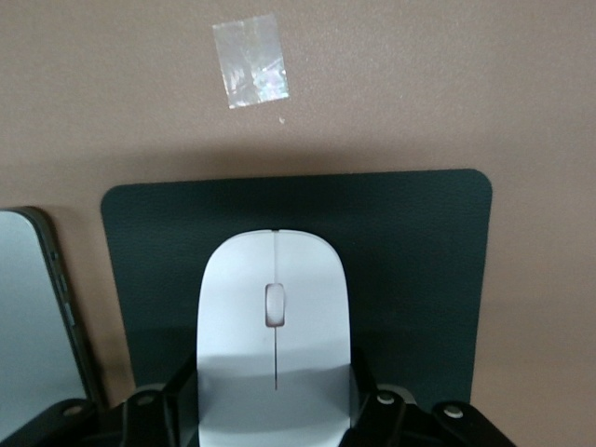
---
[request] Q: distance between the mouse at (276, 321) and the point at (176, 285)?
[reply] ~4.9 cm
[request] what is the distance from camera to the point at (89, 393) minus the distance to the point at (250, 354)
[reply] ~2.3 cm
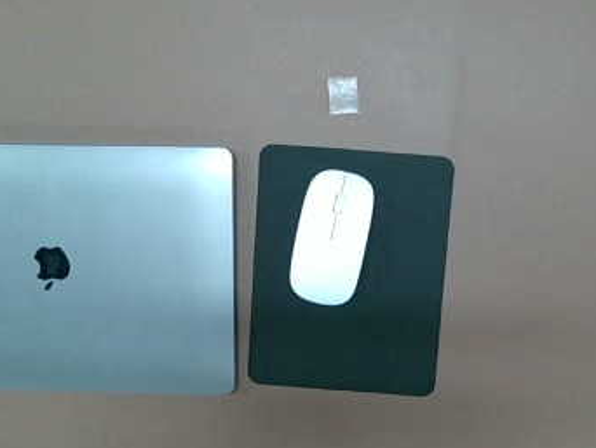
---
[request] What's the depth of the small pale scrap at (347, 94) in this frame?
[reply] ~56.3 cm
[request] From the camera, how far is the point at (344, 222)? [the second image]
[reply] ~57.0 cm
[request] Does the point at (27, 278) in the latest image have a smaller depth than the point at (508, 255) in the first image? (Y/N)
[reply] N
